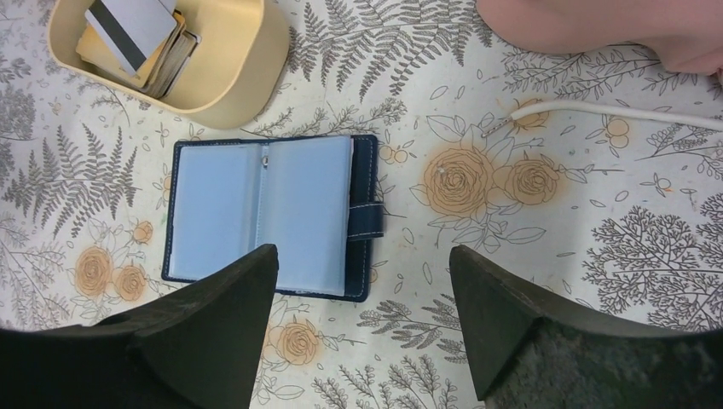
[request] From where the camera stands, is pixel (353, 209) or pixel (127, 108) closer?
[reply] pixel (353, 209)
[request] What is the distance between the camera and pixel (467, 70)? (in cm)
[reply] about 23 cm
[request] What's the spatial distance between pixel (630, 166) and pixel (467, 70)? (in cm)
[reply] about 10 cm
